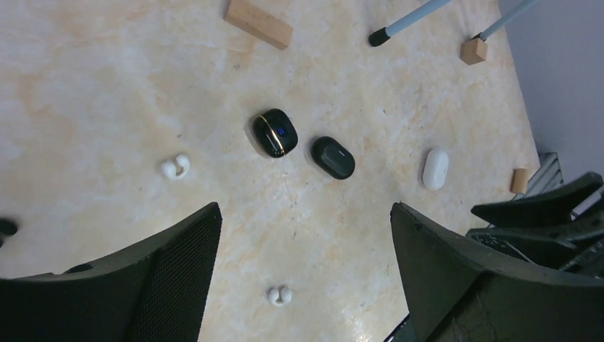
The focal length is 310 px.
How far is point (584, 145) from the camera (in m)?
0.663
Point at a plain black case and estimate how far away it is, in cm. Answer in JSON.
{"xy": [333, 157], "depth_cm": 38.3}
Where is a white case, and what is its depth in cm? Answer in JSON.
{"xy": [435, 169], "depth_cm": 48.3}
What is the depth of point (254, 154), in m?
0.358
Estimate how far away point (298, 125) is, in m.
0.385
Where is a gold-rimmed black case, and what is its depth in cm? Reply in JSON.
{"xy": [274, 132], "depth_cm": 34.2}
